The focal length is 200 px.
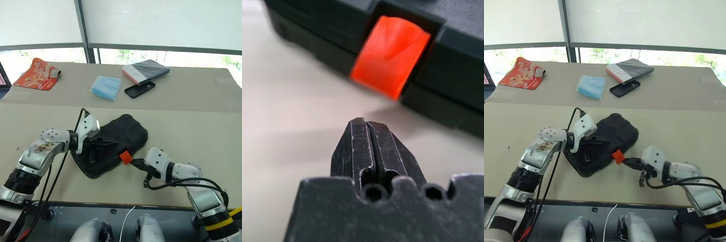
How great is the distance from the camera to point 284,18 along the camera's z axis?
13.9 centimetres

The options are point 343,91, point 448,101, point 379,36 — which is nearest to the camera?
point 379,36

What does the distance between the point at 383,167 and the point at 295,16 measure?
0.121m

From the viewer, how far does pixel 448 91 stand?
0.113 meters

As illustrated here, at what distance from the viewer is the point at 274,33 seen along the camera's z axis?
16.6cm

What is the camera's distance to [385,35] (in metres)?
0.096

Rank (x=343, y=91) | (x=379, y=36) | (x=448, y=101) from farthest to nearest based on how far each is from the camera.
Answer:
(x=343, y=91), (x=448, y=101), (x=379, y=36)

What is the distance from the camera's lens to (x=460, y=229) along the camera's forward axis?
37mm

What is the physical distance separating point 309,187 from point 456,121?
0.357 feet

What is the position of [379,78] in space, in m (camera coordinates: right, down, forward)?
(0.008, -0.021, 0.099)

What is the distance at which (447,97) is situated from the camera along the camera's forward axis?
11.7cm

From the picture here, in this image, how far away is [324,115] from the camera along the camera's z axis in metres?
0.130

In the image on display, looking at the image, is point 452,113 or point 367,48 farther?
point 452,113

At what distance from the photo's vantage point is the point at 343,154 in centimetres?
7.0

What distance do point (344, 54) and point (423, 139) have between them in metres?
0.076

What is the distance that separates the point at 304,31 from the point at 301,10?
1.6cm

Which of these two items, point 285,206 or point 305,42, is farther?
point 305,42

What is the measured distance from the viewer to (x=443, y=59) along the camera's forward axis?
0.332ft

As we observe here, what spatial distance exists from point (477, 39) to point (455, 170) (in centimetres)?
7.5

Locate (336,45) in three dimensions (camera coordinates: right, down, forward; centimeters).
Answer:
(-1.7, -5.0, 13.1)

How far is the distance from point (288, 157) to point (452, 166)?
9.9 centimetres

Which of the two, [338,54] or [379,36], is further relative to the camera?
[338,54]

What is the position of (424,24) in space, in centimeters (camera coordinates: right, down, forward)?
(3.1, -4.8, 10.2)
